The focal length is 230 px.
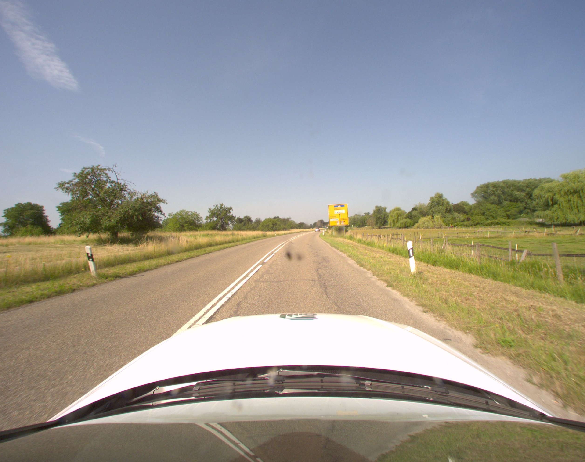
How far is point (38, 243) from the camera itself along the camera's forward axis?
22.8 m

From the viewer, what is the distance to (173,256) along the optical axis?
13.0 m

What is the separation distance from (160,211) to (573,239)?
163ft

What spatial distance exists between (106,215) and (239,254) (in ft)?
47.1

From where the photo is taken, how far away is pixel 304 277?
22.8 ft

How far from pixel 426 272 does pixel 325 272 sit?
3265 millimetres

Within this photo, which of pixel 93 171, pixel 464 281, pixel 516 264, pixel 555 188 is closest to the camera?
pixel 464 281

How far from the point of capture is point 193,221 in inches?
2799

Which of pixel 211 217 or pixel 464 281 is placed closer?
pixel 464 281

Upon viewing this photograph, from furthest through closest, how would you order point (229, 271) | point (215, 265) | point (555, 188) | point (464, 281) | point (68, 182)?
point (555, 188), point (68, 182), point (215, 265), point (229, 271), point (464, 281)

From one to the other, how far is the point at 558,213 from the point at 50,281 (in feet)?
277

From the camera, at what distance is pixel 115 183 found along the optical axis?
21905 millimetres

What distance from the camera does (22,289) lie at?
598 centimetres

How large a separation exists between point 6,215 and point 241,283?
117657 millimetres

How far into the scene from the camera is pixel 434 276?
654 cm

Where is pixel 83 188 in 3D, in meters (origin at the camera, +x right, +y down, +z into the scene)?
(-19.12, -3.87, 20.92)

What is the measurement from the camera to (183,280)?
22.6 feet

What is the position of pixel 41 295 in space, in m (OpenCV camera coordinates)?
(-5.80, 1.46, 5.35)

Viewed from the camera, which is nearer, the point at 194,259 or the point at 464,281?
the point at 464,281

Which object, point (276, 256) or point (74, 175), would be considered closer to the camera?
point (276, 256)

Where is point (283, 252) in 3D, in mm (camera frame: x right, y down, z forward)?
(-520, 1327, 14342)

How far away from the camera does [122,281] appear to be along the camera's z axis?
7084 millimetres

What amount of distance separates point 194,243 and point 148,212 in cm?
629
